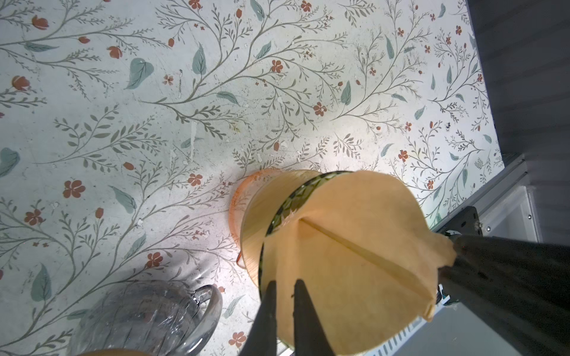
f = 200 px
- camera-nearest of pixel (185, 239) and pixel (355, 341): pixel (355, 341)
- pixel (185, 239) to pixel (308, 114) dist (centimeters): 21
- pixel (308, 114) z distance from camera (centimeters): 27
